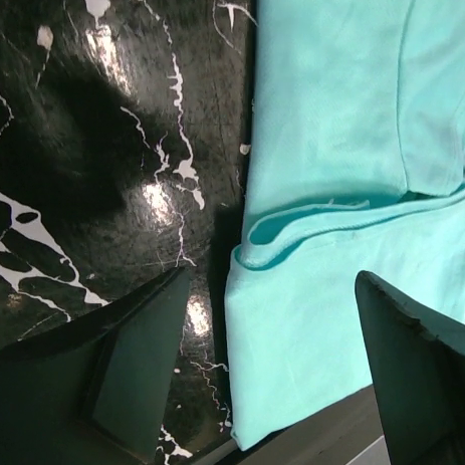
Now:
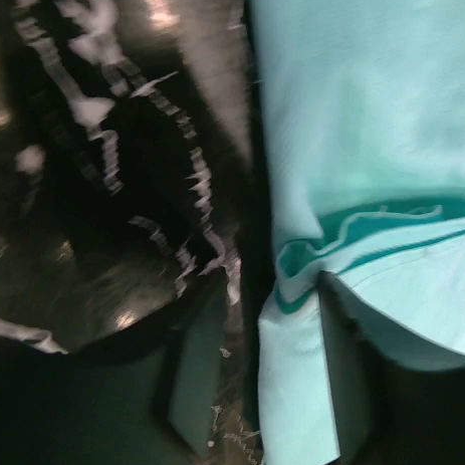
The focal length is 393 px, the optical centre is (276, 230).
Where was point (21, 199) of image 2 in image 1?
[30, 76]
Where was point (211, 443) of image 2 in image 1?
[176, 371]
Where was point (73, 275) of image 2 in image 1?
[65, 157]
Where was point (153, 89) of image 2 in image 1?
[140, 1]
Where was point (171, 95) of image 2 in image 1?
[154, 8]
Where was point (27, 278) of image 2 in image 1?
[26, 153]
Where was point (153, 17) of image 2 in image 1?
out of view
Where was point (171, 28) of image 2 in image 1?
out of view
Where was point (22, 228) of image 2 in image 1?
[28, 103]
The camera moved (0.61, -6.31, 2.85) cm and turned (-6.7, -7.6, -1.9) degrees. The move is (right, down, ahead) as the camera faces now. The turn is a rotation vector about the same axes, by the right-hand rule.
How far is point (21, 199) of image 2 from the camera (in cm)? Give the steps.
In image 1: (30, 76)
Lens distortion: small
Without the rotation = (30, 76) rotated by (6.7, 7.6, 1.9) degrees = (92, 26)
Parallax in y = 26 - 199 = -173 px
Pixels from centre = 26 - 230 = -204 px
Depth = (focal length * move down - pixels from centre * move ahead) / parallax = (393 * (-6.31) - (-204) * 2.85) / (-173) = (-2479.83 - (-581.4)) / (-173) = -1898.43 / (-173) = 11.0 cm
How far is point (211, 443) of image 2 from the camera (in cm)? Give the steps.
In image 1: (176, 371)
Lens distortion: small
Without the rotation = (176, 371) rotated by (6.7, 7.6, 1.9) degrees = (229, 316)
Parallax in y = 316 - 443 = -127 px
Pixels from centre = 316 - 230 = 86 px
Depth = (focal length * move down - pixels from centre * move ahead) / parallax = (393 * (-6.31) - 86 * 2.85) / (-127) = (-2479.83 - 245.1) / (-127) = -2724.93 / (-127) = 21.5 cm
